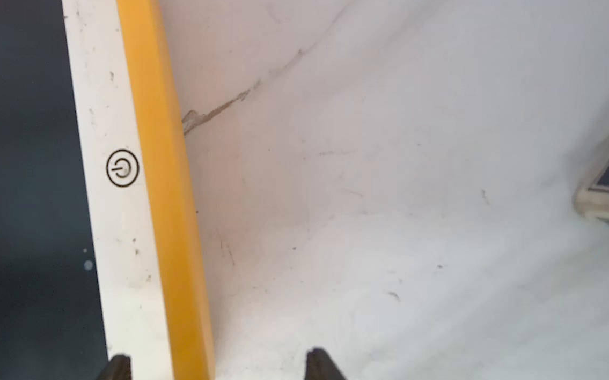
more remote of the spot at column 212, row 48 and the spot at column 46, row 202: the spot at column 212, row 48
distance from the spot at column 408, row 290 to the spot at column 212, row 48: 0.117 meters
3D distance between the spot at column 505, row 65 and the spot at column 46, row 202: 0.175 meters
straight-line distance the spot at column 474, row 148 to the spot at column 460, row 235: 0.030 meters
